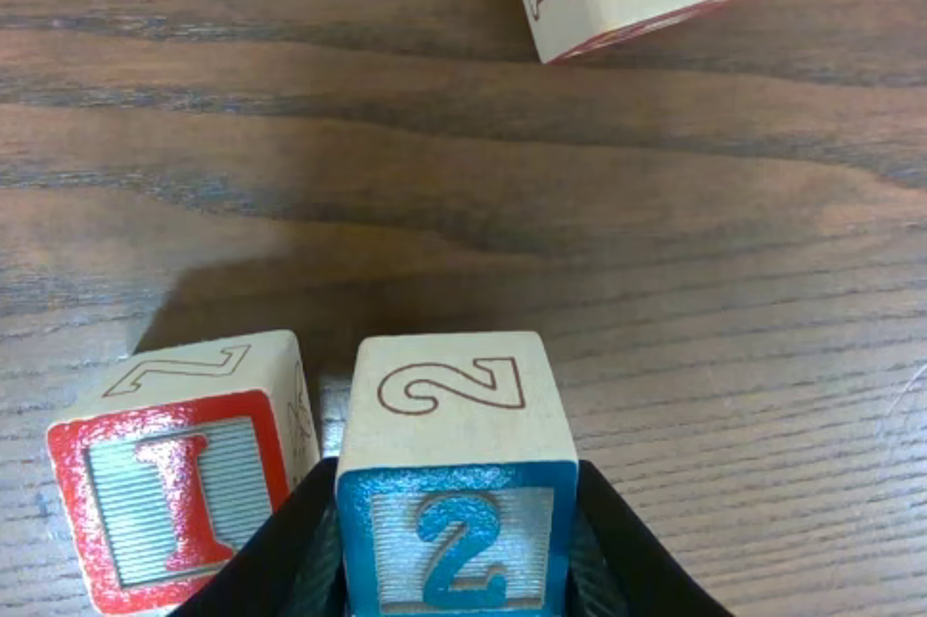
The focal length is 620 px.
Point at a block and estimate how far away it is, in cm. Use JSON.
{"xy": [456, 474], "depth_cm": 7.3}
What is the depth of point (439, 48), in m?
0.107
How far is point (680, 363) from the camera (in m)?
0.123
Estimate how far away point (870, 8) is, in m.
0.115
